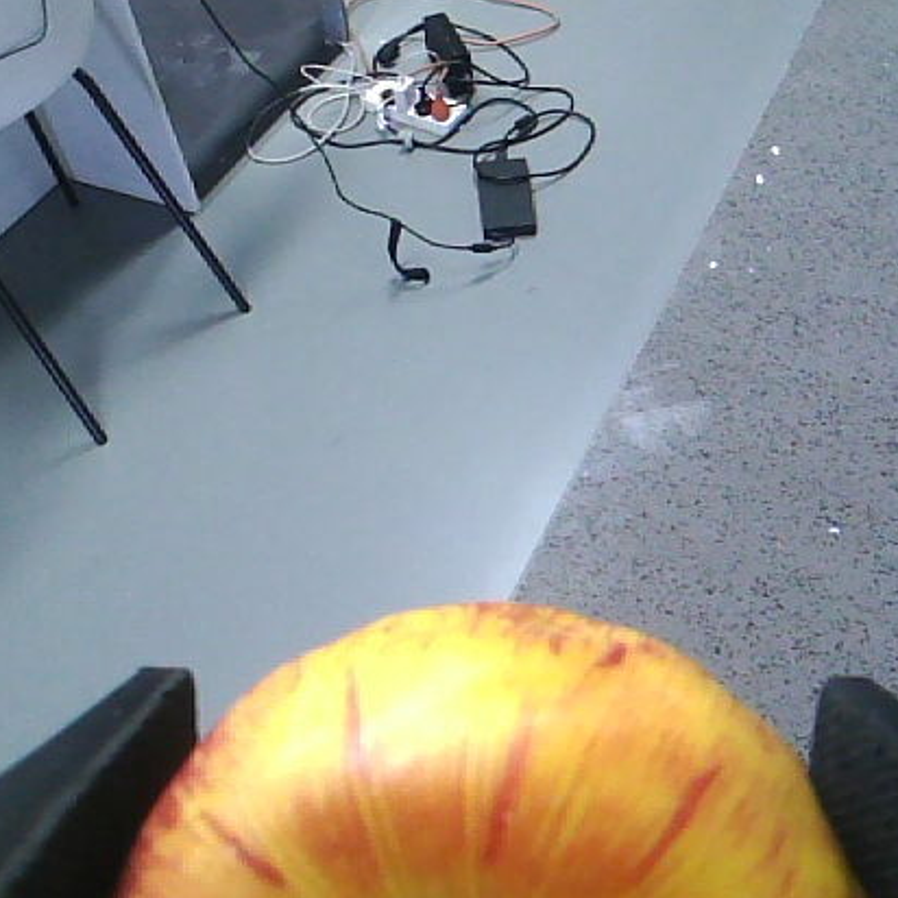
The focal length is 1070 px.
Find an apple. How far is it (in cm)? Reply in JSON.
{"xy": [482, 820], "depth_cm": 8.6}
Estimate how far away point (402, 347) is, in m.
1.826
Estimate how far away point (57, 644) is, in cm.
151.0
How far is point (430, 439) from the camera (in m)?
1.696
